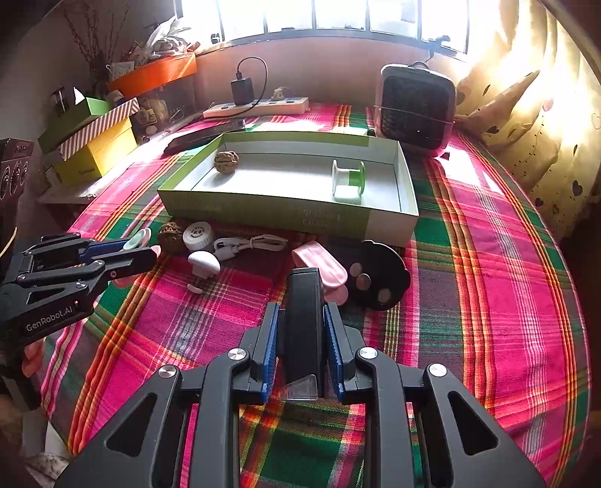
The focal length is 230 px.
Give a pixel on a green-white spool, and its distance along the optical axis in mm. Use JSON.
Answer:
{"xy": [348, 178], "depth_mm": 208}

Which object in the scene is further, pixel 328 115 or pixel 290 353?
pixel 328 115

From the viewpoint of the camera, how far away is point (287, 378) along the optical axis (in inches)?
3.69

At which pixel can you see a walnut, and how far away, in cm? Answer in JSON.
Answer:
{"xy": [226, 161], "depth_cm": 25.5}

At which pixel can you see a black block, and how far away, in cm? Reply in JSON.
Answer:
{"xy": [303, 323], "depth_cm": 10.6}

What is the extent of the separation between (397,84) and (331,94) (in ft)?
1.147

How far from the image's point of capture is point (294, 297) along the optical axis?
11.6cm

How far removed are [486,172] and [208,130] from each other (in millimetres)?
514

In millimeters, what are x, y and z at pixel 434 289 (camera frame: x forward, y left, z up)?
(152, -103, -29)

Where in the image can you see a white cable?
(250, 244)

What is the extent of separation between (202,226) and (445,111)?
326 millimetres

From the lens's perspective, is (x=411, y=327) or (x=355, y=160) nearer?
(x=411, y=327)

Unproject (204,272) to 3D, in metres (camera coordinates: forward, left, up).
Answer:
(0.159, 0.068, -0.015)

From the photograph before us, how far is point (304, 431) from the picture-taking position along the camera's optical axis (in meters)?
0.099

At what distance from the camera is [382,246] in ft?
0.460

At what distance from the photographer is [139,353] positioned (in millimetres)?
129

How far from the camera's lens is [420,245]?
0.593ft

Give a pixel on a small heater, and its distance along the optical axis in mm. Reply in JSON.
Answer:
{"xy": [415, 109], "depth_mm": 241}

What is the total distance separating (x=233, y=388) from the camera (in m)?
0.065

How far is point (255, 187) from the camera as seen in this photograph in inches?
9.66

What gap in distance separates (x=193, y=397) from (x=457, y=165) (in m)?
0.406

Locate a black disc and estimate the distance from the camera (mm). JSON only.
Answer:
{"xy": [379, 278], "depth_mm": 139}

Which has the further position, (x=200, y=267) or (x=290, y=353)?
(x=200, y=267)
